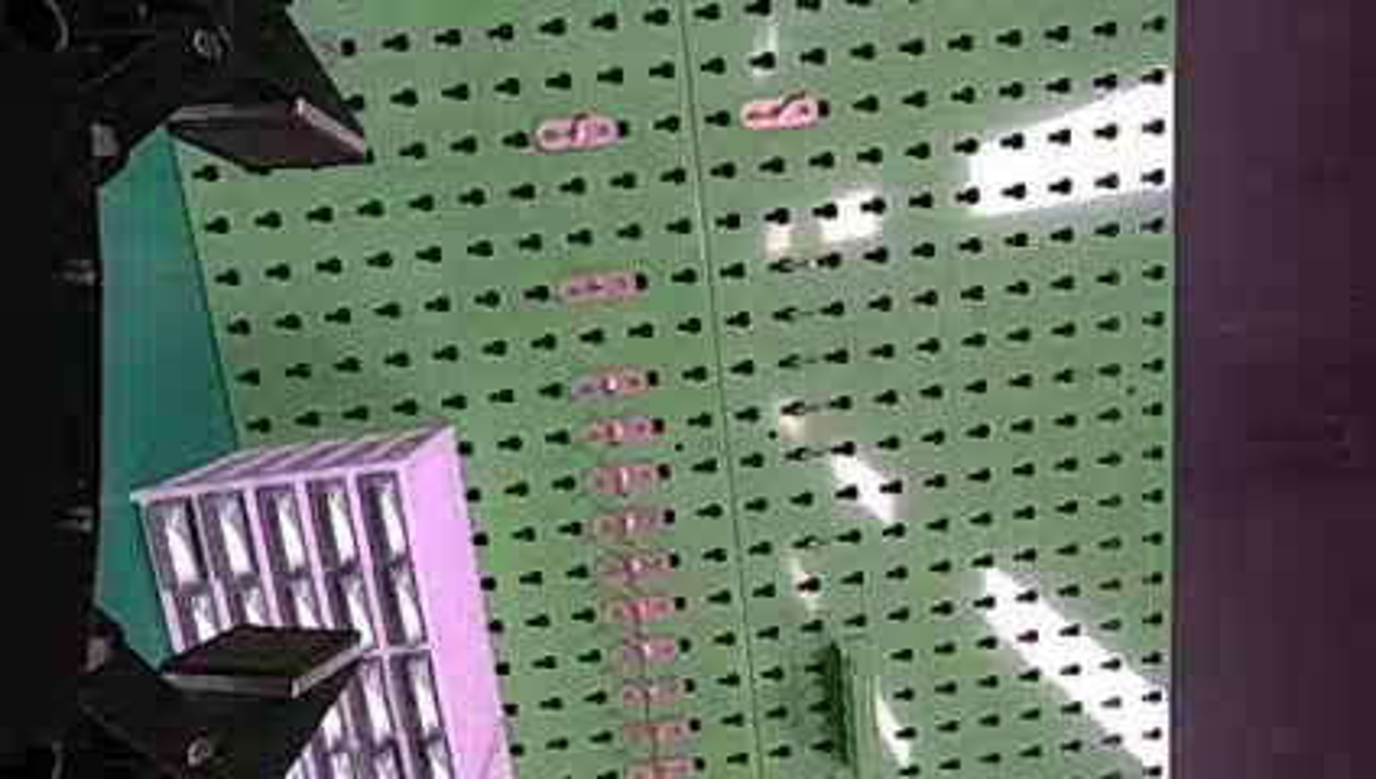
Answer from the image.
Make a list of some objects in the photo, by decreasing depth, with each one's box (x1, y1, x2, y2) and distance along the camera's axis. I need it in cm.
1. pink pegboard hook: [623, 717, 698, 747]; 78.8 cm
2. pink pegboard hook: [620, 678, 688, 711]; 77.9 cm
3. pink pegboard hook: [620, 636, 678, 665]; 77.3 cm
4. pink pegboard hook: [604, 594, 678, 630]; 76.6 cm
5. pink pegboard hook: [597, 552, 675, 587]; 75.6 cm
6. pink pegboard hook: [591, 506, 672, 545]; 74.9 cm
7. pink pegboard hook: [584, 461, 669, 497]; 74.1 cm
8. pink pegboard hook: [578, 415, 665, 448]; 73.2 cm
9. green pegboard: [182, 0, 1175, 779]; 72.5 cm
10. pink pegboard hook: [571, 367, 656, 402]; 72.4 cm
11. pink pegboard hook: [555, 273, 649, 305]; 70.7 cm
12. pink pegboard hook: [740, 94, 821, 130]; 68.7 cm
13. pink pegboard hook: [535, 114, 623, 153]; 67.8 cm
14. pink drawer organizer: [133, 428, 513, 779]; 57.9 cm

